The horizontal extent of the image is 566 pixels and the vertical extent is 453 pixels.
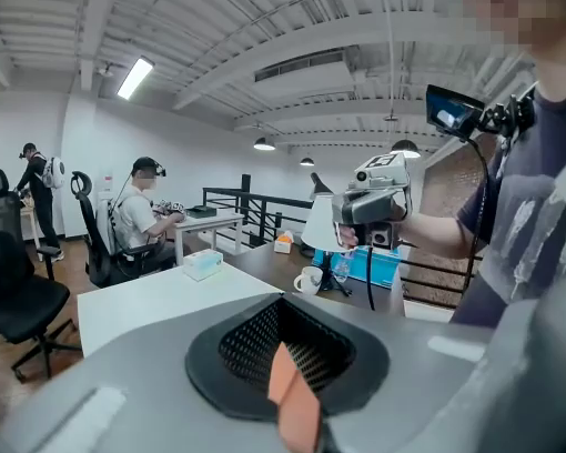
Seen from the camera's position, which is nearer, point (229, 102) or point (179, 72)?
point (179, 72)

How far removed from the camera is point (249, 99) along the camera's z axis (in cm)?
279.9

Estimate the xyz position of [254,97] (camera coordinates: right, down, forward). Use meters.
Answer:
(-0.527, -2.536, 2.720)

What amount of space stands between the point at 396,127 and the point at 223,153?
4.185 meters

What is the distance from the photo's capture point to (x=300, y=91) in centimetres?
200.7

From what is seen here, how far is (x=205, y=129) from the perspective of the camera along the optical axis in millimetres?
3152

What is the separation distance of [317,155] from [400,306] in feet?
16.633

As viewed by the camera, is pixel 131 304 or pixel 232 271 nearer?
pixel 131 304

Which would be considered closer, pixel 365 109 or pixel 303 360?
pixel 303 360

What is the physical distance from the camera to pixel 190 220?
135.4 centimetres

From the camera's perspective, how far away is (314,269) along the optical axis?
61.5 centimetres

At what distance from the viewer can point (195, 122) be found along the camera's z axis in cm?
293.2

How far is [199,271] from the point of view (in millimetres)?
573

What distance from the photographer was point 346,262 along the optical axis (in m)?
0.686

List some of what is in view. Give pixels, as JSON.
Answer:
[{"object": "box", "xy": [289, 386]}]

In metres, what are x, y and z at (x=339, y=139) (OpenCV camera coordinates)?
(1.560, -2.367, 4.143)

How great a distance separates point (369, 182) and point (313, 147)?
5334 millimetres

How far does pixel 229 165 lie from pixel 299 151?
2434 mm
